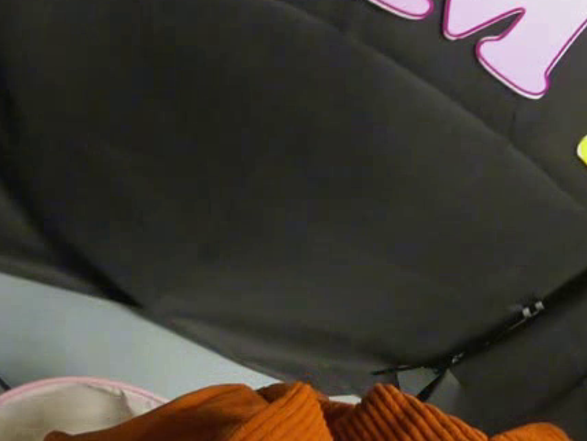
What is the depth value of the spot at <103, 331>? 33.9in
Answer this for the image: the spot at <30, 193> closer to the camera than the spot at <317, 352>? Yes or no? yes
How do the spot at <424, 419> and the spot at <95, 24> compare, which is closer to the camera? the spot at <424, 419>
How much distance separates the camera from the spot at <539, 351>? 23.6in
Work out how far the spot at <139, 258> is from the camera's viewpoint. 28.6in
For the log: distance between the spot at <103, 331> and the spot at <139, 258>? 11.0in
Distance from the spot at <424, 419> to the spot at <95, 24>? 22.1in
